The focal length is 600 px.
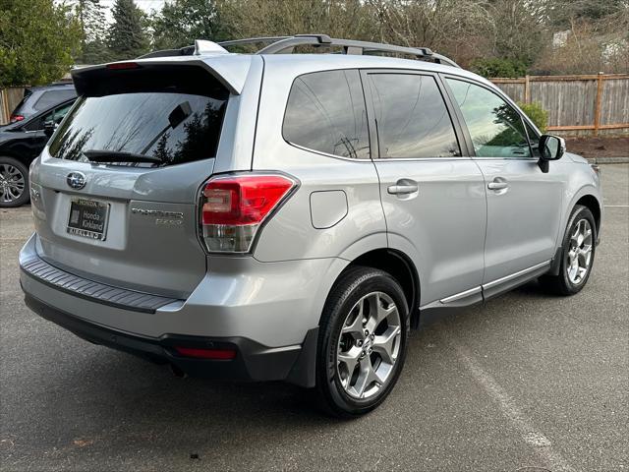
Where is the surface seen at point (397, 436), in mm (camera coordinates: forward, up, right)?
(2969, -990, 411)

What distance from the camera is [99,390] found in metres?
3.47

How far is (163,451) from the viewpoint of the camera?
9.36ft

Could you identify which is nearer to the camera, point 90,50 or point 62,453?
point 62,453

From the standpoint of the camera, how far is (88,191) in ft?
9.40

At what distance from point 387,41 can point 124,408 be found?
17.4 meters

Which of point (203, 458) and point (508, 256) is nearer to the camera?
point (203, 458)

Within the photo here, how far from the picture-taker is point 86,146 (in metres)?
3.09

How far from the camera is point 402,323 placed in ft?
10.8

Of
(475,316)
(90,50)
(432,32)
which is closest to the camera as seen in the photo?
(475,316)

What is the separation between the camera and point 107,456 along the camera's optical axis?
9.22ft

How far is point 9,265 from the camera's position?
20.2 ft

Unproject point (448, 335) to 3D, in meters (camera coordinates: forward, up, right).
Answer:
(4.27, -0.71, 0.95)

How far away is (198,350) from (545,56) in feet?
82.1

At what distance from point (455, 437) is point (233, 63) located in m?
2.07

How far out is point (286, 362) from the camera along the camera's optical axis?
2682mm

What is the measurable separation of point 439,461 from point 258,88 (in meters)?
1.88

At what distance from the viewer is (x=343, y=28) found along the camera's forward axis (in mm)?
18688

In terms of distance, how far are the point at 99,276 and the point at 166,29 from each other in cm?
4350

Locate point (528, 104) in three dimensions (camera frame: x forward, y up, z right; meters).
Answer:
(16.45, 3.60, 5.87)

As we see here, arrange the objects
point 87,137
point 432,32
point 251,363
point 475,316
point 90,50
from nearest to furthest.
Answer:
point 251,363 < point 87,137 < point 475,316 < point 432,32 < point 90,50

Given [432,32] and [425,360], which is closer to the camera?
[425,360]

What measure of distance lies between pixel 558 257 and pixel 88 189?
139 inches
